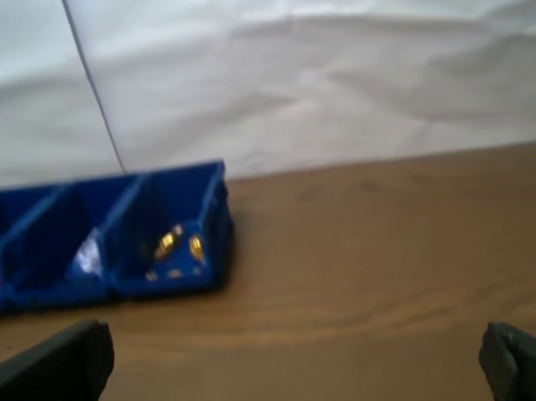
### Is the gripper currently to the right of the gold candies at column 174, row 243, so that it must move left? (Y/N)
Y.

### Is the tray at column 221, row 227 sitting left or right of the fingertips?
left

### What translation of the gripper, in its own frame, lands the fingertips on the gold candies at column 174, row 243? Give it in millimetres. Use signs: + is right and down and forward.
-157, 196, 319

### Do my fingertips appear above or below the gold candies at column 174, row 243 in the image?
Below.

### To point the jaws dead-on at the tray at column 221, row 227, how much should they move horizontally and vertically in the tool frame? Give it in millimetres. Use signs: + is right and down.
-90, 154

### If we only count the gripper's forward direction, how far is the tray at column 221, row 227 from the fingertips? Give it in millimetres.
289

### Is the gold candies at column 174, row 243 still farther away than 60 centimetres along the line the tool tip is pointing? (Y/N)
N.

